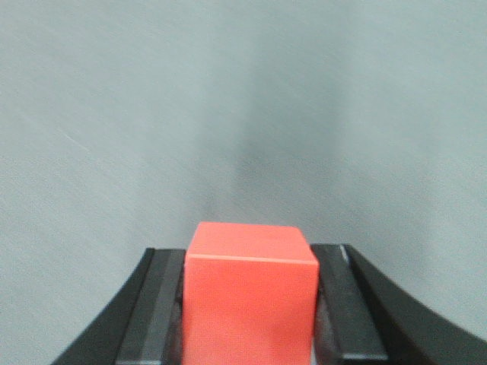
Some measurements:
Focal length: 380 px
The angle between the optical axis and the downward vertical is 9°.
